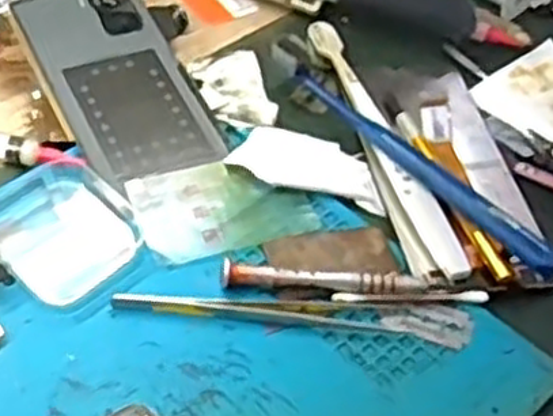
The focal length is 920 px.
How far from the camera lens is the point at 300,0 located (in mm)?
578

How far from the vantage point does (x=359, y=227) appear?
1.519 feet

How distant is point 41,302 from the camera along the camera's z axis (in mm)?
403

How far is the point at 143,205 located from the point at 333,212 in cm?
9.5

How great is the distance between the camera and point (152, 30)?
526 millimetres

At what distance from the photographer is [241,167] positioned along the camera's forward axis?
1.542 feet

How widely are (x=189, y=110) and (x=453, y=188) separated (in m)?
0.140

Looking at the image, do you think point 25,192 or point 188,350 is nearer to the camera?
point 188,350

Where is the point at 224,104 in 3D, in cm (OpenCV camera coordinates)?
(-2.8, -5.5, 49.9)

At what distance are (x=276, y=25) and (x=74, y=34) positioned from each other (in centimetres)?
13.6

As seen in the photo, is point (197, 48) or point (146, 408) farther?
point (197, 48)

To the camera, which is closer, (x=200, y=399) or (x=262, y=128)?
(x=200, y=399)

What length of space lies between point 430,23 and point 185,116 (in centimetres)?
16.1

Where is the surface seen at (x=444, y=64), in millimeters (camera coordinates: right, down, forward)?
(97, -83, 566)

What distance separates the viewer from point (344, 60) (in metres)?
0.532

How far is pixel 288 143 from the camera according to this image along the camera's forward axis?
1.621ft

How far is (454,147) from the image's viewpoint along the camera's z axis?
0.507 m

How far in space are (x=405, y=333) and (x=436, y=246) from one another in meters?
0.050

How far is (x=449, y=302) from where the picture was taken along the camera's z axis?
0.438 m

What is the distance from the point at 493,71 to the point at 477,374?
21.5 centimetres

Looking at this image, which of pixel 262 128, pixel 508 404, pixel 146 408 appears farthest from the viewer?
pixel 262 128

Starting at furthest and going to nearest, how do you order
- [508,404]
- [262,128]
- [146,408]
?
[262,128]
[508,404]
[146,408]

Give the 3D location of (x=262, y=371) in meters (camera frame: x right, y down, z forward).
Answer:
(-0.006, 0.071, 0.399)
